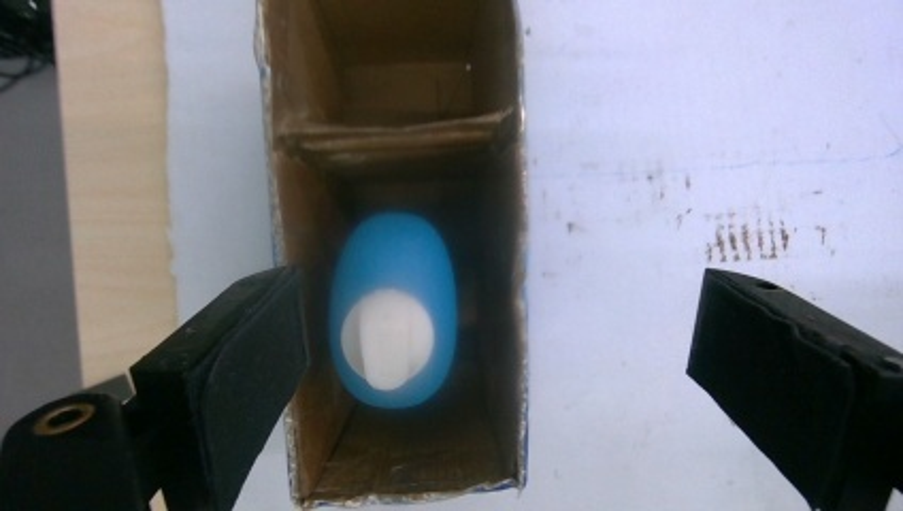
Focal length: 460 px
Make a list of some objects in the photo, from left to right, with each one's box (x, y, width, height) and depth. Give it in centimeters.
- cardboard box: [256, 0, 270, 507], 34.7 cm
- blue and white bottle: [330, 213, 128, 196], 16.7 cm

